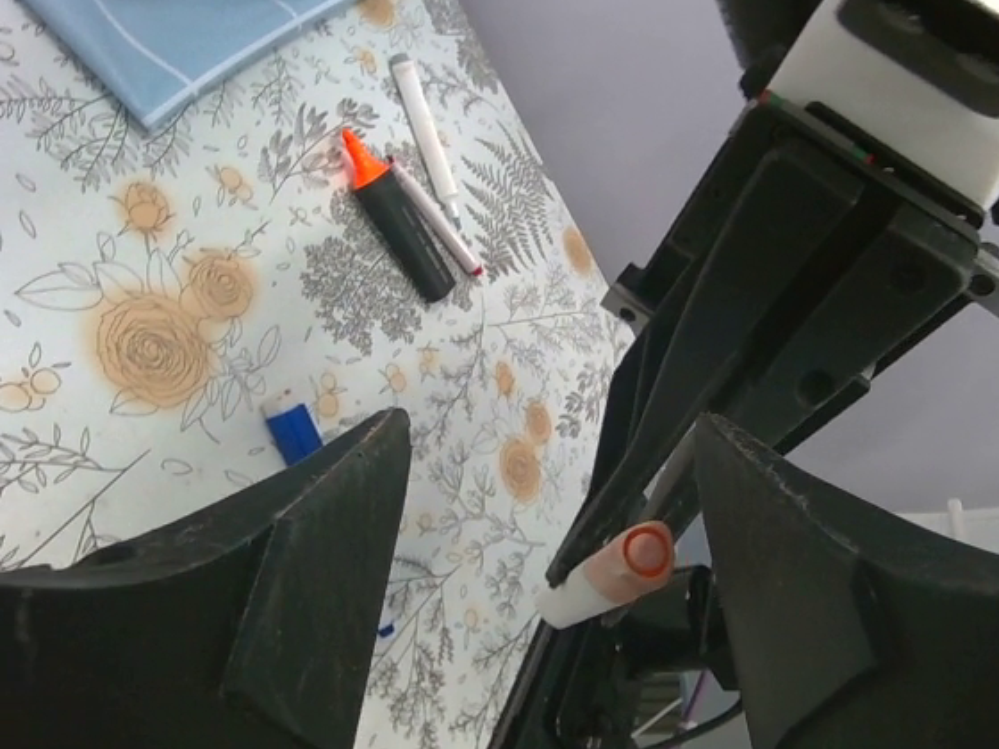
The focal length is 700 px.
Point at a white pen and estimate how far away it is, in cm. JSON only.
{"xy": [402, 66], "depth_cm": 42.1}
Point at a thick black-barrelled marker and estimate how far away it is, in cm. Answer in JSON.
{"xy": [386, 204], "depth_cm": 36.3}
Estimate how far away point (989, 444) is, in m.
0.606
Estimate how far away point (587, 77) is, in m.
0.564
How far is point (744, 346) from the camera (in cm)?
17.0
